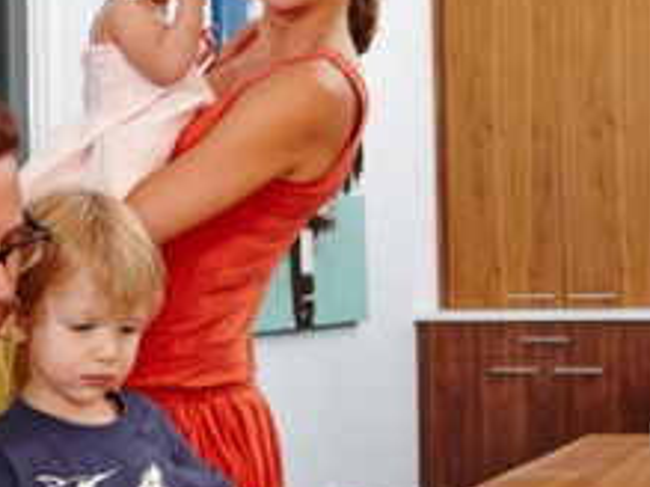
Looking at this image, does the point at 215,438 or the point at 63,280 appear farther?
the point at 215,438

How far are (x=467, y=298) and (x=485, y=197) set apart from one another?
1.20 ft

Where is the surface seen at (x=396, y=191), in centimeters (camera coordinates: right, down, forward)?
(24, -18, 595)

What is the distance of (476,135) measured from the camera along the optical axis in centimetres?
625

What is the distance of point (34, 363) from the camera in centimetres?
165

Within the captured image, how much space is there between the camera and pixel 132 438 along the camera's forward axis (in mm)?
1677

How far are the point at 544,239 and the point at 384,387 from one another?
82 cm

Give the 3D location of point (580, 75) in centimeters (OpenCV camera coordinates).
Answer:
(88, -58, 609)

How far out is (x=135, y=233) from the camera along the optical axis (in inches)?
66.3

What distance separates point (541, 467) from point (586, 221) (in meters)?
3.30

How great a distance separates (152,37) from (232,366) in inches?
20.2

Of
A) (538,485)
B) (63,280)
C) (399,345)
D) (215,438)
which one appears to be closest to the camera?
(63,280)

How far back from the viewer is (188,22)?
2.27 meters

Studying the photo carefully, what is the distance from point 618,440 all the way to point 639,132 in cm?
292

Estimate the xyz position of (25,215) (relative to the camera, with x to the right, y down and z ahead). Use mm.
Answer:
(-290, -27, 1663)

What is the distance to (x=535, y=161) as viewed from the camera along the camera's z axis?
20.2 feet

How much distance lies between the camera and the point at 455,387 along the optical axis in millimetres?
6151

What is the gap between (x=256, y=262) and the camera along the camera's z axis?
6.43 ft

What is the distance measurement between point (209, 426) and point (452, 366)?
4255mm

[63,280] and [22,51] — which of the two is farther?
[22,51]

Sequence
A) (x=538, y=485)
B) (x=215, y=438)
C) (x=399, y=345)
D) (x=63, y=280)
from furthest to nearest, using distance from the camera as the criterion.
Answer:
(x=399, y=345)
(x=538, y=485)
(x=215, y=438)
(x=63, y=280)

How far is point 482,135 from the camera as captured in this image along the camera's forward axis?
6.24 m
